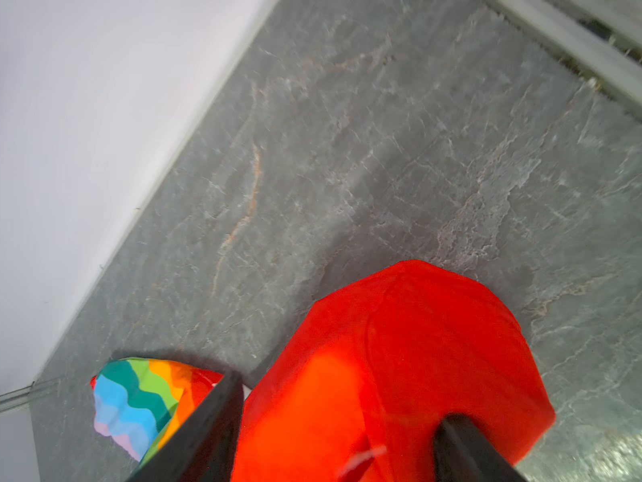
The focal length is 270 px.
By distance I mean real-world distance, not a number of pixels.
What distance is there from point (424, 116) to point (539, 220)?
10.8cm

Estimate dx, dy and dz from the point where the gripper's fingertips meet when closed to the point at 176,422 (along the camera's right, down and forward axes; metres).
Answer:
(-0.172, 0.153, 0.234)

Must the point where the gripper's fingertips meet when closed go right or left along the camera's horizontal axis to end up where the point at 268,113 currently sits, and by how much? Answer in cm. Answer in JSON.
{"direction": "left", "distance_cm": 5.9}

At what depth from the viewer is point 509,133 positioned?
0.18m

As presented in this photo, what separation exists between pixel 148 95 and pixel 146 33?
6.7cm

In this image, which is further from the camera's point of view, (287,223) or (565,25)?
(287,223)

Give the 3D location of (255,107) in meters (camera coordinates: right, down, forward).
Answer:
(-0.075, -0.145, 0.309)

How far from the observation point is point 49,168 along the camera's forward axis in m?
0.34

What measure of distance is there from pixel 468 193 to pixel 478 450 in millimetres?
172

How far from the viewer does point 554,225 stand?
0.17 metres

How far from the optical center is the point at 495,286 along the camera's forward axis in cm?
18.8

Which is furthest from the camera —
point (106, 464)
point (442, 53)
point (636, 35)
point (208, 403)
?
point (106, 464)

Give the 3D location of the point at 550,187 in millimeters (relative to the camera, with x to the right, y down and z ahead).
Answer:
(150, -33, 173)

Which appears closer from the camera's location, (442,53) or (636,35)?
(636,35)

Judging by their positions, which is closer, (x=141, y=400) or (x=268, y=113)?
(x=268, y=113)

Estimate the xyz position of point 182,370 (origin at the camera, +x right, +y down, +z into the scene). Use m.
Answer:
(-0.175, 0.153, 0.349)

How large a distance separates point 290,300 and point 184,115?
28.6cm

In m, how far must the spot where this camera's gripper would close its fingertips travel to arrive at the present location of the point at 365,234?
0.16

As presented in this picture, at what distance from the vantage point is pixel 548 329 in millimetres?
173

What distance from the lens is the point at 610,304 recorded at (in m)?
0.16

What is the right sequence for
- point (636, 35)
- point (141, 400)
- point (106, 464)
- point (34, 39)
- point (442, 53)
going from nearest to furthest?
point (636, 35), point (442, 53), point (34, 39), point (141, 400), point (106, 464)

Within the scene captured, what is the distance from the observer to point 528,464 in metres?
0.18

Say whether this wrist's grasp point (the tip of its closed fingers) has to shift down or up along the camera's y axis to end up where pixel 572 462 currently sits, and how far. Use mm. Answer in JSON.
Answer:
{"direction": "down", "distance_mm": 80}

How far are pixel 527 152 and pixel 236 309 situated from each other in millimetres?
305

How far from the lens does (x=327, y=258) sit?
257 mm

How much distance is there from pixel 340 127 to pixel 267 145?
0.09 m

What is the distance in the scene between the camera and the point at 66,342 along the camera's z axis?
0.58 meters
